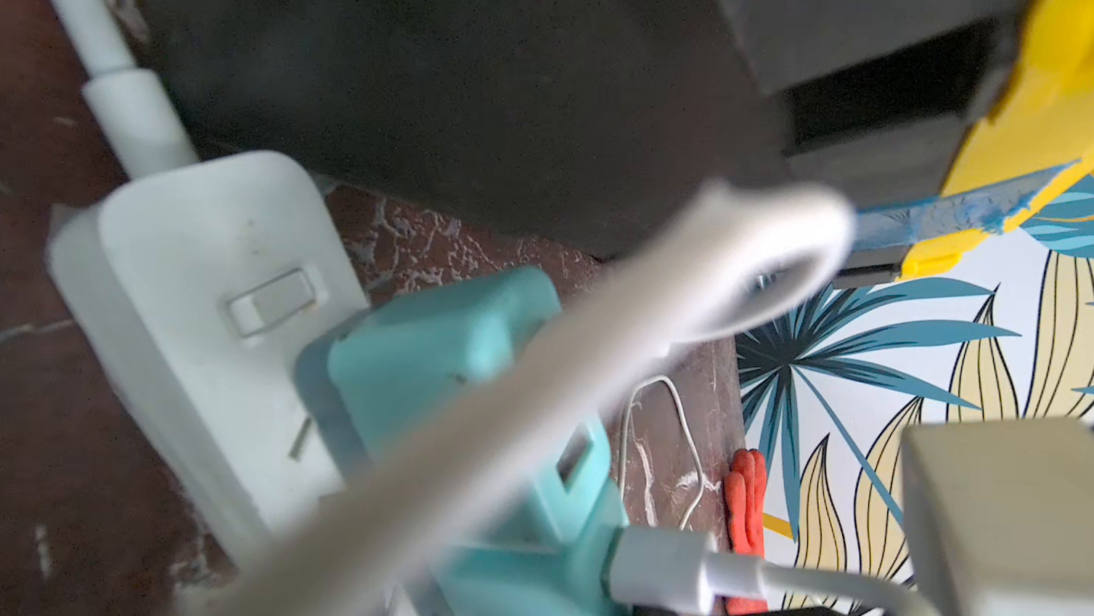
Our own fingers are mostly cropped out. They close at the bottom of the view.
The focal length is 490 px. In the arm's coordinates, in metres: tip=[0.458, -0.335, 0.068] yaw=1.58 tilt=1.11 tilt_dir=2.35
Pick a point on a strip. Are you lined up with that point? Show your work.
Strip: at (216, 305)
Going straight down, the gripper lands at: (503, 607)
Offset right in the image ≈ -0.047 m
Offset up in the image ≈ 0.051 m
Image right, in the arm's axes = (cos(yaw), sin(yaw)) = (cos(1.58), sin(1.58)) = (-0.009, 1.000)
Image up, in the arm's axes = (-sin(yaw), cos(yaw)) = (-1.000, -0.009)
Move = offset right × image right + offset up × image up = -0.047 × (-0.009, 1.000) + 0.051 × (-1.000, -0.009) = (-0.051, -0.047) m
New position = tip + move = (0.458, -0.335) + (-0.051, -0.047) = (0.407, -0.382) m
Distance to move = √((-0.051)² + (-0.047)²) = 0.069 m
Lined up (within 0.02 m)? 0.069 ≥ 0.02, so no
